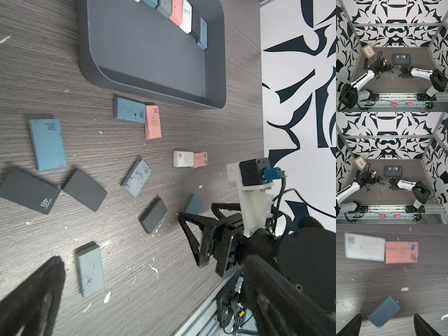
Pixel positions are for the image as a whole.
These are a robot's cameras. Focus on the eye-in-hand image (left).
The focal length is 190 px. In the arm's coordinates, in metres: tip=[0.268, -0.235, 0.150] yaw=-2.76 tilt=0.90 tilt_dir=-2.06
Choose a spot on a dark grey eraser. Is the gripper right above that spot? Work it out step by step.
Dark grey eraser: at (27, 190)
Where the gripper would land: (60, 220)
Offset right in the picture ~ -0.031 m
Offset up in the picture ~ 0.031 m
Picture right, in the arm's axes = (cos(yaw), sin(yaw)) = (cos(-2.76), sin(-2.76)) = (-0.928, -0.372)
Picture up, in the arm's axes = (-sin(yaw), cos(yaw)) = (0.372, -0.928)
Move = offset right * picture right + offset up * picture up = -0.031 * (-0.928, -0.372) + 0.031 * (0.372, -0.928) = (0.040, -0.017) m
Goal = tip + move = (0.268, -0.235) + (0.040, -0.017) = (0.308, -0.252) m
Distance to move = sqrt(0.040**2 + (-0.017)**2) = 0.043 m
Lined up (within 0.02 m)? 0.043 >= 0.02, so no
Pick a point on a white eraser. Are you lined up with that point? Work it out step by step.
White eraser: at (182, 158)
Where the gripper would land: (60, 220)
Offset right in the picture ~ 0.191 m
Offset up in the picture ~ 0.067 m
Picture right, in the arm's axes = (cos(yaw), sin(yaw)) = (cos(-2.76), sin(-2.76)) = (-0.928, -0.372)
Picture up, in the arm's axes = (-sin(yaw), cos(yaw)) = (0.372, -0.928)
Move = offset right * picture right + offset up * picture up = 0.191 * (-0.928, -0.372) + 0.067 * (0.372, -0.928) = (-0.152, -0.133) m
Goal = tip + move = (0.268, -0.235) + (-0.152, -0.133) = (0.116, -0.368) m
Distance to move = sqrt((-0.152)**2 + (-0.133)**2) = 0.202 m
Lined up (within 0.02 m)? 0.202 >= 0.02, so no
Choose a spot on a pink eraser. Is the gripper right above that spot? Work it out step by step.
Pink eraser: at (152, 121)
Where the gripper would land: (60, 220)
Offset right in the picture ~ 0.118 m
Offset up in the picture ~ 0.113 m
Picture right, in the arm's axes = (cos(yaw), sin(yaw)) = (cos(-2.76), sin(-2.76)) = (-0.928, -0.372)
Picture up, in the arm's axes = (-sin(yaw), cos(yaw)) = (0.372, -0.928)
Move = offset right * picture right + offset up * picture up = 0.118 * (-0.928, -0.372) + 0.113 * (0.372, -0.928) = (-0.067, -0.149) m
Goal = tip + move = (0.268, -0.235) + (-0.067, -0.149) = (0.201, -0.384) m
Distance to move = sqrt((-0.067)**2 + (-0.149)**2) = 0.163 m
Lined up (within 0.02 m)? 0.163 >= 0.02, so no
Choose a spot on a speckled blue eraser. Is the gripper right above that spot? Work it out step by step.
Speckled blue eraser: at (129, 110)
Where the gripper would land: (60, 220)
Offset right in the picture ~ 0.077 m
Offset up in the picture ~ 0.120 m
Picture right, in the arm's axes = (cos(yaw), sin(yaw)) = (cos(-2.76), sin(-2.76)) = (-0.928, -0.372)
Picture up, in the arm's axes = (-sin(yaw), cos(yaw)) = (0.372, -0.928)
Move = offset right * picture right + offset up * picture up = 0.077 * (-0.928, -0.372) + 0.120 * (0.372, -0.928) = (-0.027, -0.140) m
Goal = tip + move = (0.268, -0.235) + (-0.027, -0.140) = (0.241, -0.375) m
Distance to move = sqrt((-0.027)**2 + (-0.140)**2) = 0.143 m
Lined up (within 0.02 m)? 0.143 >= 0.02, so no
